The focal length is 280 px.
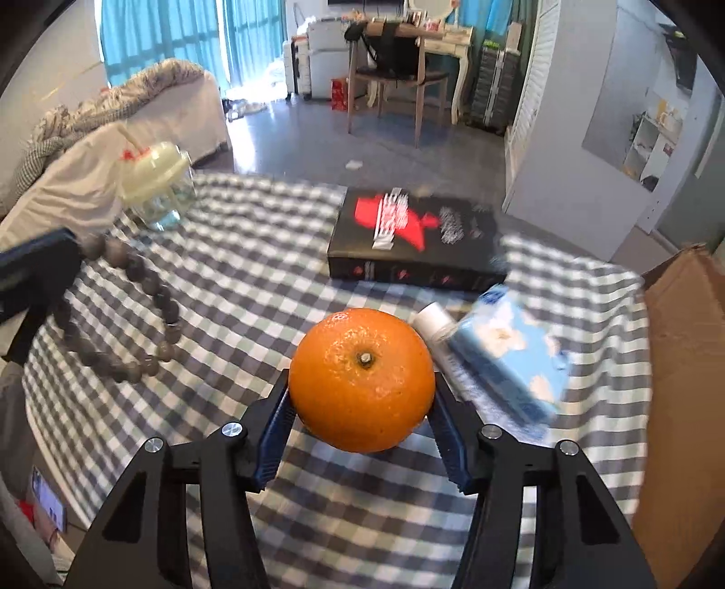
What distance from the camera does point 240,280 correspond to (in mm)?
193

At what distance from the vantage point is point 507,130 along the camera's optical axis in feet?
5.18

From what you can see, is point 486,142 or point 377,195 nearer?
point 377,195

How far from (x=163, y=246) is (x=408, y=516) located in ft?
0.93

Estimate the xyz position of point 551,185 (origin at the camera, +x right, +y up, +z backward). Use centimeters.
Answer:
(77.0, 48.3, -87.7)

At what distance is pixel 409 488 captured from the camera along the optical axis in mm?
118

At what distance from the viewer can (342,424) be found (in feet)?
0.27

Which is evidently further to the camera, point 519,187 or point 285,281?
point 519,187

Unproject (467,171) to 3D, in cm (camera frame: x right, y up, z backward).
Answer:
(55.9, 71.1, -130.1)

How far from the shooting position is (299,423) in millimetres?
138

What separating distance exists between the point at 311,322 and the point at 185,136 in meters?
1.63

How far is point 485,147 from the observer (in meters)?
1.53

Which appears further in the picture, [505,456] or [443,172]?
[443,172]

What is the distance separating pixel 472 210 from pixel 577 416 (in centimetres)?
16.8

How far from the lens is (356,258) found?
0.17 m

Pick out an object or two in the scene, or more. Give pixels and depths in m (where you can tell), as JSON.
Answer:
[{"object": "black Nescafe box", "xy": [417, 240], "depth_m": 0.179}, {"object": "blue tissue pack", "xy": [512, 353], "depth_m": 0.127}, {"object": "white tube", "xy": [432, 319], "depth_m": 0.156}, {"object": "bed", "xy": [127, 122]}]

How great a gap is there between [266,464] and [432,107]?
2639 mm

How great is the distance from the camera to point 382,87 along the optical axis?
5.494 feet
